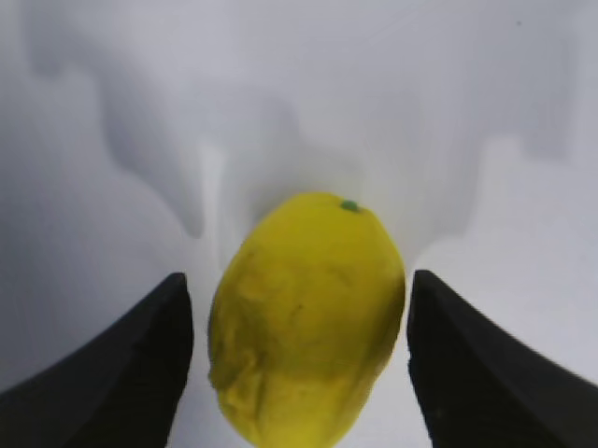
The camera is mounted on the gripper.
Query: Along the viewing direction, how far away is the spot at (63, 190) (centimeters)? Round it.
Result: 15 cm or so.
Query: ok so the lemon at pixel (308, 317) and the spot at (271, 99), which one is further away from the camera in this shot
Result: I'd go with the spot at (271, 99).
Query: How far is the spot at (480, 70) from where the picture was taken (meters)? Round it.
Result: Looks like 0.12 m.
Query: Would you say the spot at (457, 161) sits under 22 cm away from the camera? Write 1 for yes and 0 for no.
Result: 1
